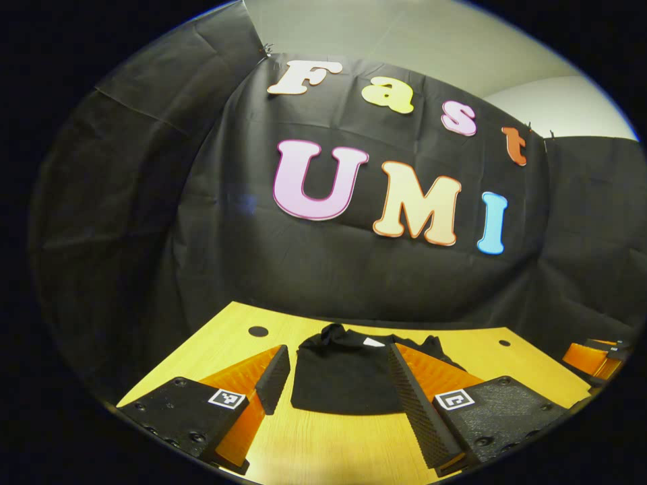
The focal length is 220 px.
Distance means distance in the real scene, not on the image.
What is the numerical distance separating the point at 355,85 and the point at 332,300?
1.003 metres

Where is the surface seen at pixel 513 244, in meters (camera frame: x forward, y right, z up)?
(0.651, 0.818, -0.008)

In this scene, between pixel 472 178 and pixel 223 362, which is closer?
pixel 223 362

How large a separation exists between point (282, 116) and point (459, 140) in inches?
29.35

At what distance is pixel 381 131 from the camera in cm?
68.3

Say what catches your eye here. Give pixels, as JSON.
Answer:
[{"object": "yellow wooden table", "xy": [317, 445]}, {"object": "black garment", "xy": [344, 376]}]

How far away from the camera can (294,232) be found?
27.07 inches

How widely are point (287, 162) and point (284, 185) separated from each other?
10.0cm

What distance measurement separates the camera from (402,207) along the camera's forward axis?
2.219 feet

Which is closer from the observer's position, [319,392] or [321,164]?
[319,392]

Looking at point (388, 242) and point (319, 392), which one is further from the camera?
point (388, 242)

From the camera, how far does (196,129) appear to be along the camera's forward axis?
584 mm

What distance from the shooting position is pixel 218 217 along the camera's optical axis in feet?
2.330

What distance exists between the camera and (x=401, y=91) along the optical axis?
677 millimetres

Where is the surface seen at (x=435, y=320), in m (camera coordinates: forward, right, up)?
(0.674, 0.414, -0.338)

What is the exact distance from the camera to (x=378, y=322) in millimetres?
672

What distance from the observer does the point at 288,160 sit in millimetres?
690

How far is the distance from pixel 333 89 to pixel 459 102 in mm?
635
